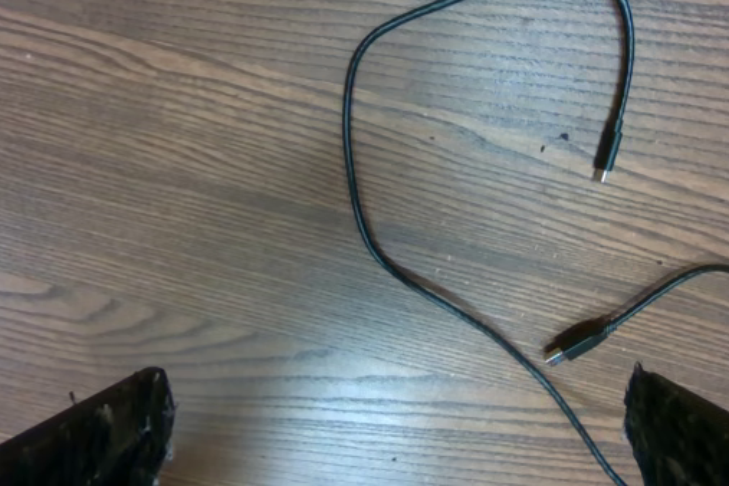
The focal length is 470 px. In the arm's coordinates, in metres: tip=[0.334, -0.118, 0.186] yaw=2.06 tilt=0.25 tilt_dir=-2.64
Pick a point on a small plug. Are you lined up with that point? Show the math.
Small plug: pixel (580, 340)
Going straight down, the gripper lands at: (404, 219)
Error right in the image ≈ 0.113 m
Error up in the image ≈ -0.076 m
Image right, in the arm's axes = (cos(yaw), sin(yaw)) = (cos(2.06), sin(2.06)) = (-0.470, 0.883)
Image up, in the arm's axes = (-sin(yaw), cos(yaw)) = (-0.883, -0.470)
Move = error right * image right + error up * image up = 0.113 * (-0.470, 0.883) + (-0.076) * (-0.883, -0.470) = (0.014, 0.135) m
New position = tip + move = (0.334, -0.118) + (0.014, 0.135) = (0.348, 0.017) m
Length of the move = sqrt(0.014^2 + 0.135^2) = 0.136 m
Lined up (within 0.02 m)? 0.136 >= 0.02, so no
